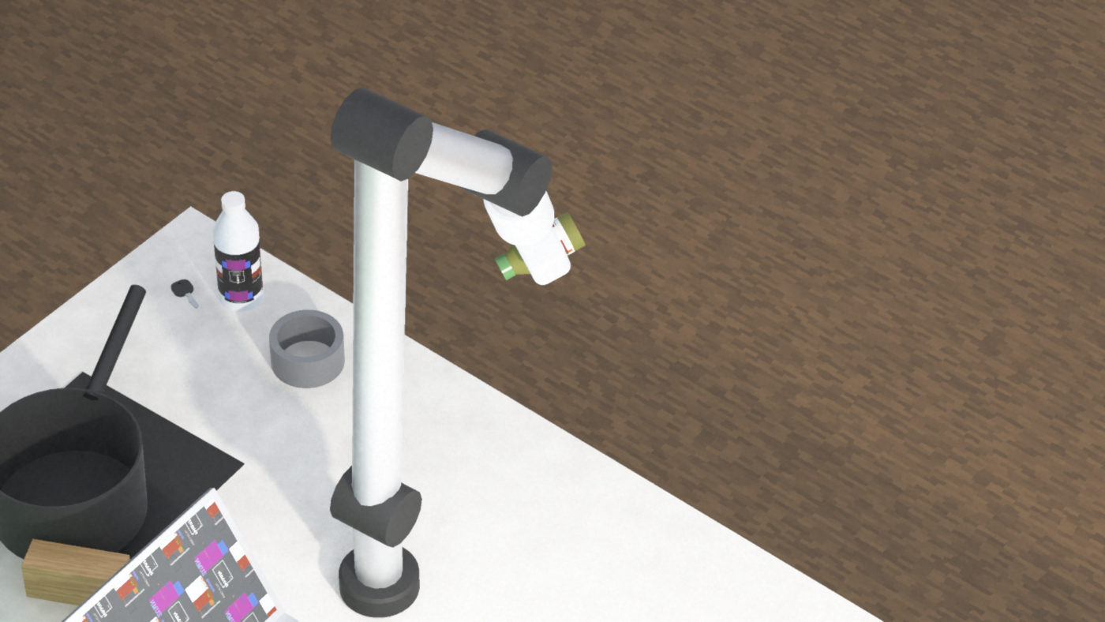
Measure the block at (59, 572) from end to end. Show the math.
True size: about 10.7 cm
Endpoints: (21, 566), (107, 580)
Apparent size = sqrt((107 - 21)^2 + (580 - 566)^2) = 87 px
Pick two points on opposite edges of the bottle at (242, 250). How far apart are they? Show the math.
True size: about 6.0 cm
Endpoints: (214, 253), (260, 249)
Apparent size = sqrt((260 - 214)^2 + (253 - 249)^2) = 46 px
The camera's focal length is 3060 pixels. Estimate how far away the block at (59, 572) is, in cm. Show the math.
Distance = focal length * true size / apparent size = 3060 * 10.7 / 87 = 376.3 cm
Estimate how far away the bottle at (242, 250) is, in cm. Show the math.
Distance = focal length * true size / apparent size = 3060 * 6.0 / 46 = 399.1 cm
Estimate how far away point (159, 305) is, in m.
4.101
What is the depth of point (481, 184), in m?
3.431
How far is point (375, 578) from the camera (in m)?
3.704
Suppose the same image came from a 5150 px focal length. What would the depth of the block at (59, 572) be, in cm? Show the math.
Distance = focal length * true size / apparent size = 5150 * 10.7 / 87 = 633.4 cm
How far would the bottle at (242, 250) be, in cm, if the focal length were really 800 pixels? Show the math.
Distance = focal length * true size / apparent size = 800 * 6.0 / 46 = 104.3 cm
